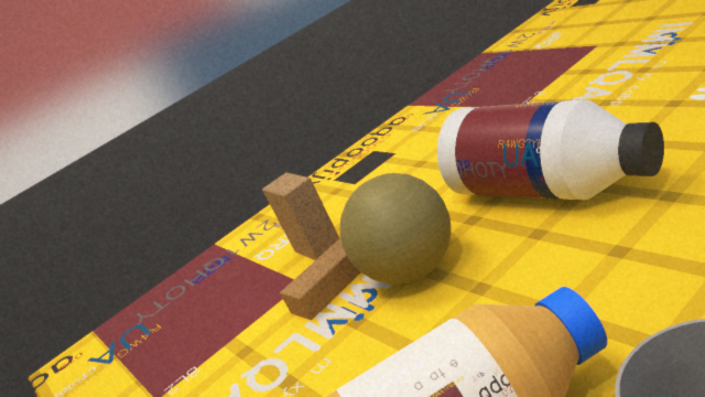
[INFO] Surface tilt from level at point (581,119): 37 deg
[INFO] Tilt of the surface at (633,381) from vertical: 2 deg
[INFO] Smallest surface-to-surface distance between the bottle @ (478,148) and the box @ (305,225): 8.5 centimetres
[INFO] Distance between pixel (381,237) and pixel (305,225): 10.6 centimetres
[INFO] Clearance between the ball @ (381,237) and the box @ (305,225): 5.0 centimetres
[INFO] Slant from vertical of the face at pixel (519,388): 24 deg
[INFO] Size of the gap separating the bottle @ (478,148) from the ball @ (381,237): 3.2 centimetres
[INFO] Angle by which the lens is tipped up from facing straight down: 66 deg
